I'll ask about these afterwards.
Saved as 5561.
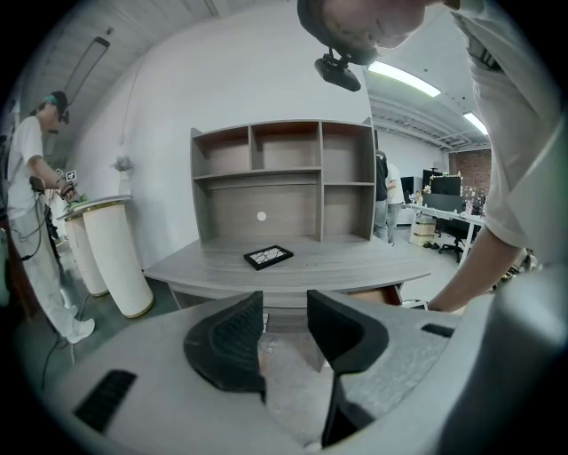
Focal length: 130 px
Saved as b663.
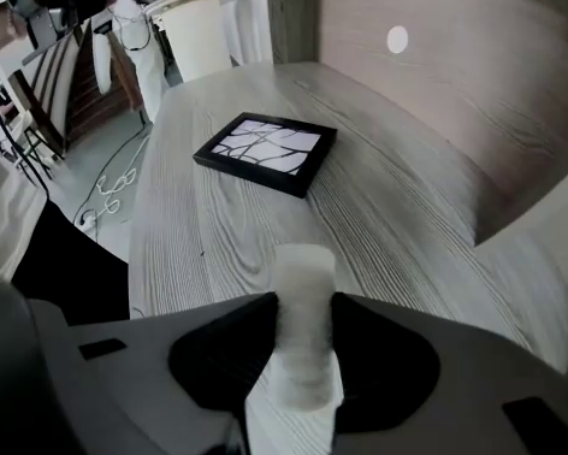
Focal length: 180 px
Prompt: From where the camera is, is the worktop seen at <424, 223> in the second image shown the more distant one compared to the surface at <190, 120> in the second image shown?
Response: No.

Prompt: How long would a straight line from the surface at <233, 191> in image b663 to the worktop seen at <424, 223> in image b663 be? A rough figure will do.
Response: That's roughly 202 mm.

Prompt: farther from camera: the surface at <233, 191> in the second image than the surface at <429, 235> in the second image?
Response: Yes.

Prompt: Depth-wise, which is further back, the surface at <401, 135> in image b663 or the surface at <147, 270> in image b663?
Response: My answer is the surface at <401, 135> in image b663.

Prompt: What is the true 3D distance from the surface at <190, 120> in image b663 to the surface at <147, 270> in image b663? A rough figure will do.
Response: roughly 271 mm

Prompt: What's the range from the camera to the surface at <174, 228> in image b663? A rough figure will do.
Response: 180 mm, roughly.

